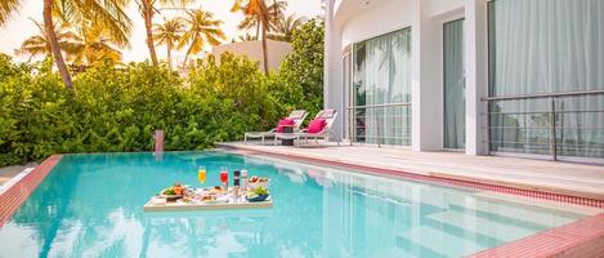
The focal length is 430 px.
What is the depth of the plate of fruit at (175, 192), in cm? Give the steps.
Edge pixels: (164, 198), (185, 187)
Actual size: about 26.3 cm
Size in pixels = sqrt((185 - 164)^2 + (198 - 187)^2) = 24 px
Distance from the camera = focal length * actual size / size in pixels = 430 * 26.3 / 24 = 471.2 cm
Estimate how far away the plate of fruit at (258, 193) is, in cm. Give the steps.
Edge pixels: (246, 195), (269, 195)
Actual size: about 25.3 cm
Size in pixels = 269 - 246 = 23 px
Distance from the camera = focal length * actual size / size in pixels = 430 * 25.3 / 23 = 473.0 cm
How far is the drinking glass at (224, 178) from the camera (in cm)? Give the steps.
Edge pixels: (224, 167), (224, 190)
Actual size: about 27.4 cm
Size in pixels = 190 - 167 = 23 px
Distance from the camera = focal length * actual size / size in pixels = 430 * 27.4 / 23 = 512.3 cm
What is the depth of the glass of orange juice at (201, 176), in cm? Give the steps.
Edge pixels: (202, 166), (202, 184)
Actual size: about 23.7 cm
Size in pixels = 184 - 166 = 18 px
Distance from the camera = focal length * actual size / size in pixels = 430 * 23.7 / 18 = 566.2 cm
